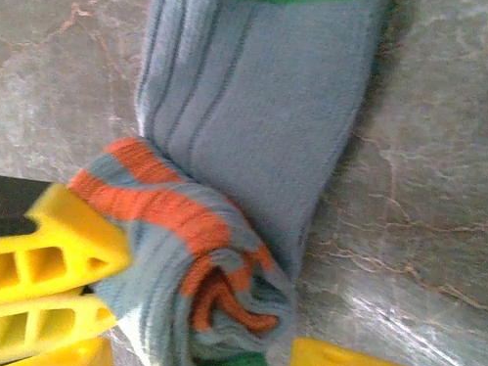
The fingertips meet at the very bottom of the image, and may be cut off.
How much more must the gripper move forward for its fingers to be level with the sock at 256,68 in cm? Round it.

5 cm

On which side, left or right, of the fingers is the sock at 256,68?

Right

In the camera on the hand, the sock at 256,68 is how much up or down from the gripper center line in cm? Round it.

6 cm up

